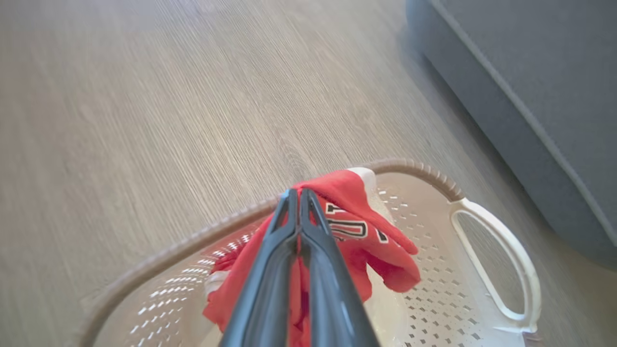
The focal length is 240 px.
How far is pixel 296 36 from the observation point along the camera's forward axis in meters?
0.45

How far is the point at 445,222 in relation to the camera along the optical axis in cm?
21.0

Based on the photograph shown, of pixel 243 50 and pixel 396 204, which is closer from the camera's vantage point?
pixel 396 204

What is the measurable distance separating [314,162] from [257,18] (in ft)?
1.00

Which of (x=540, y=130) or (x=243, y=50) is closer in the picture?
(x=540, y=130)

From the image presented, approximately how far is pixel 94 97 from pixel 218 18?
0.24m

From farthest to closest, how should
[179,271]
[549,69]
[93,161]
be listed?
[93,161], [549,69], [179,271]

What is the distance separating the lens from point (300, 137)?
1.260 ft

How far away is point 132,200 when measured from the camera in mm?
302

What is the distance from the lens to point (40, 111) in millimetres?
311

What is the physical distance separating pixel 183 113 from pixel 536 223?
2.171 ft

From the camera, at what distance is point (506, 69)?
0.29 meters

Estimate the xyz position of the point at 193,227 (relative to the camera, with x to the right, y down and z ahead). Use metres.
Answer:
(-0.147, 0.081, 0.307)

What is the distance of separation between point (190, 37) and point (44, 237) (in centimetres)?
35.4

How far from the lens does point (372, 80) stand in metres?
0.46

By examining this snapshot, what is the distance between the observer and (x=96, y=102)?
33.2 centimetres

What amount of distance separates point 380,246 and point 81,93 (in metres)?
0.45

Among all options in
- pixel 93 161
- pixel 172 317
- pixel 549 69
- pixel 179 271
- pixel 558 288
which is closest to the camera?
pixel 179 271

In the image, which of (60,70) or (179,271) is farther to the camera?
(60,70)

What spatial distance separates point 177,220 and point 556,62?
0.49 meters

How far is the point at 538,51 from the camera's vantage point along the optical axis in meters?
0.26

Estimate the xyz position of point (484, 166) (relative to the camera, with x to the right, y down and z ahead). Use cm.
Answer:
(34.8, 0.2, 45.1)

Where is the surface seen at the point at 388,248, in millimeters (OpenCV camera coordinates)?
(44, 44, 124)
